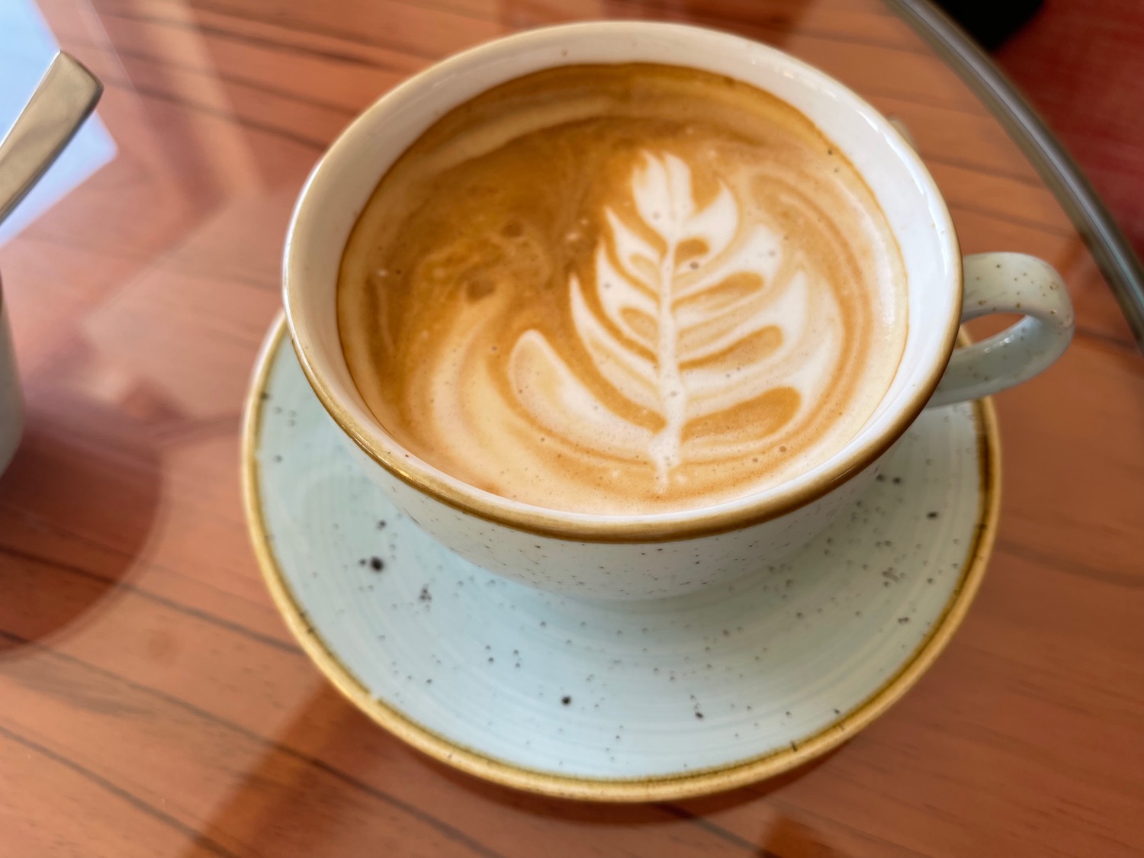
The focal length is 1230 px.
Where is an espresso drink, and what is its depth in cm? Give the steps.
Location: (621, 293)
Opposite edges: (342, 293), (905, 297)
Span in pixels = √((905 - 342)² + (297 - 293)²) = 563 px
Real span ≈ 11.2 cm
Depth = focal length · real span / span in pixels = 1230 · 11.2 / 563 = 24.5 cm
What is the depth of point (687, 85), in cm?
26.1
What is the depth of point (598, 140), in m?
0.271
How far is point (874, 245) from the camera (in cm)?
23.8
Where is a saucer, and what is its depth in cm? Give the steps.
Location: (615, 656)
Opposite edges: (277, 604), (952, 633)
Span in pixels = √((952 - 277)² + (633 - 604)²) = 676 px
Real span ≈ 12.3 cm
Depth = focal length · real span / span in pixels = 1230 · 12.3 / 676 = 22.4 cm
